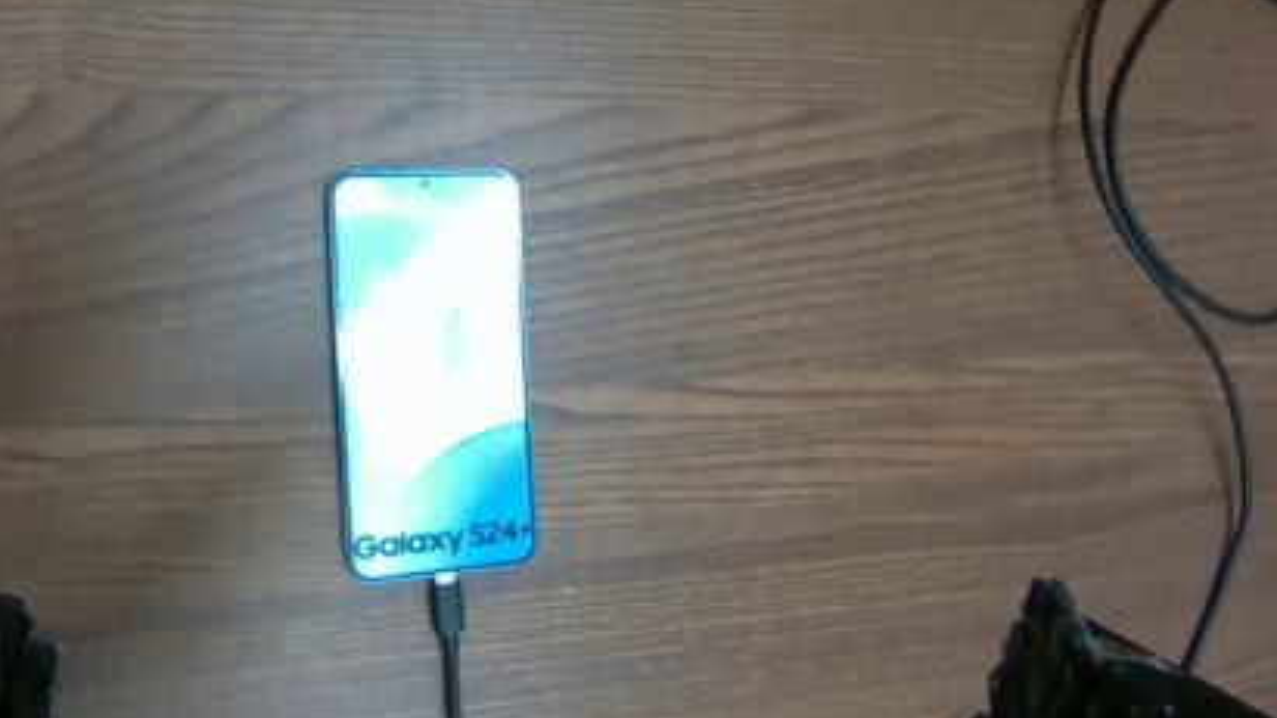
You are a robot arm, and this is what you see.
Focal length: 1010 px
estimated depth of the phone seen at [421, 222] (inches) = 15.7
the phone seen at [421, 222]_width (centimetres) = 7.4
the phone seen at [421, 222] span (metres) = 0.156
